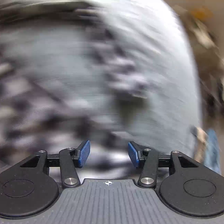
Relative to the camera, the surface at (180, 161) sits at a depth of 8.5 centimeters.
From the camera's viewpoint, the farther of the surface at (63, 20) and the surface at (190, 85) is the surface at (190, 85).
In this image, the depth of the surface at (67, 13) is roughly 28.9 centimeters.
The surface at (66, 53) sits 26.6 centimeters from the camera.
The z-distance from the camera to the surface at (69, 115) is 23.5 centimeters.
